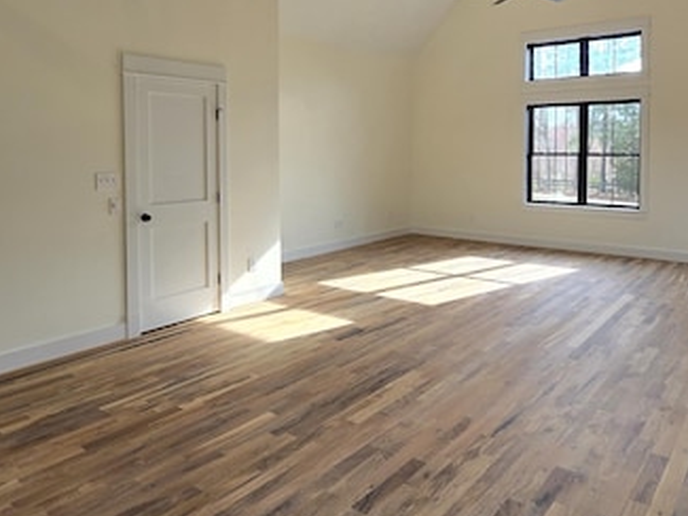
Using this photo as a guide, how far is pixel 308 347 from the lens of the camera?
439 centimetres

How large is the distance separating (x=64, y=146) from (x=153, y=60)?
96cm

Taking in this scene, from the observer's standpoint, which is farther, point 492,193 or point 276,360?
point 492,193

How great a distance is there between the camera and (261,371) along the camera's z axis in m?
3.99

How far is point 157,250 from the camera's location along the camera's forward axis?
479cm

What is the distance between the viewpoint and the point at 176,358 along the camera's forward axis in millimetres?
4270

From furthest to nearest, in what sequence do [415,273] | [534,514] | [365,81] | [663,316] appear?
1. [365,81]
2. [415,273]
3. [663,316]
4. [534,514]

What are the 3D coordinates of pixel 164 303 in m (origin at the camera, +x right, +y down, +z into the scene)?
(-1.43, 0.32, 4.89)

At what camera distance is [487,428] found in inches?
123

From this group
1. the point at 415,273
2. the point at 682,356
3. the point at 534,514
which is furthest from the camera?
the point at 415,273

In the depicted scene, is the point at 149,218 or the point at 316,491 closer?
the point at 316,491

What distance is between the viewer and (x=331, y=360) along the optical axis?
412cm

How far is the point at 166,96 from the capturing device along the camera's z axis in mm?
4596

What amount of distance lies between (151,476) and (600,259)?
617 cm

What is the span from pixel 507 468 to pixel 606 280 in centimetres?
405

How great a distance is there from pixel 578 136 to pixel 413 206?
2991 mm

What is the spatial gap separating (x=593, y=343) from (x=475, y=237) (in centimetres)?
476

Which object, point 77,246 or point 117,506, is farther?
point 77,246

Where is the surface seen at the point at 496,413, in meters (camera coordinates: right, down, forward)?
(0.86, 0.83, 3.27)

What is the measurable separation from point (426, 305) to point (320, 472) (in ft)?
9.26

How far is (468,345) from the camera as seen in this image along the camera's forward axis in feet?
14.2

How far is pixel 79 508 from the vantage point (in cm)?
261

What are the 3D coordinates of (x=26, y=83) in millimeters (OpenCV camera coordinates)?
(-2067, -1171, 3814)
